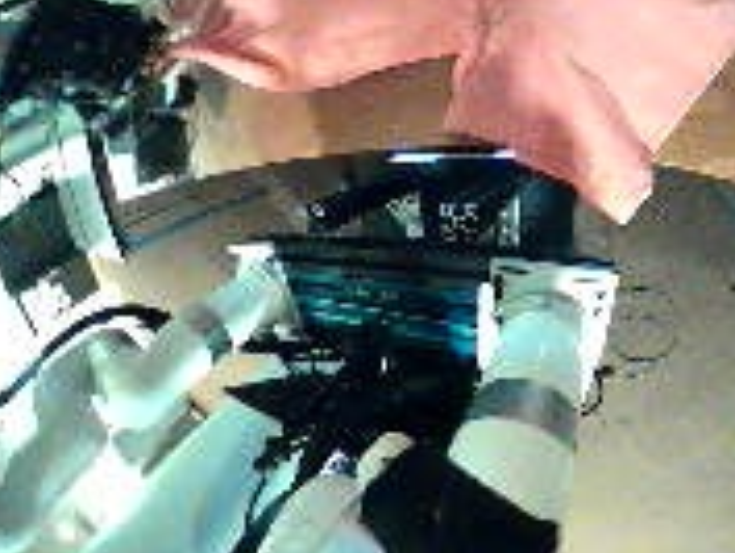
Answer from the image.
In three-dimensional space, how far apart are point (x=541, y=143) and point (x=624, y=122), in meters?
0.061 meters.

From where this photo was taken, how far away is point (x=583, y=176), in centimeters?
17.4 centimeters.

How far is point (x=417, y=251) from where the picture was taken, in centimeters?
37.0 centimeters.

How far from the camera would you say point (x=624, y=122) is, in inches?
6.1 inches.

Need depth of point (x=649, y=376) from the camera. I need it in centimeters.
82.3 centimeters.

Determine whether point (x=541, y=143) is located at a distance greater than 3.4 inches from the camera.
Yes.

